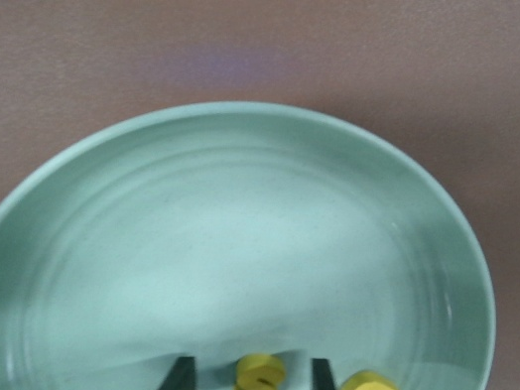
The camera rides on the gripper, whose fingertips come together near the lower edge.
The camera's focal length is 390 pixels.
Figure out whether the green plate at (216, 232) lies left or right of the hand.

Left.

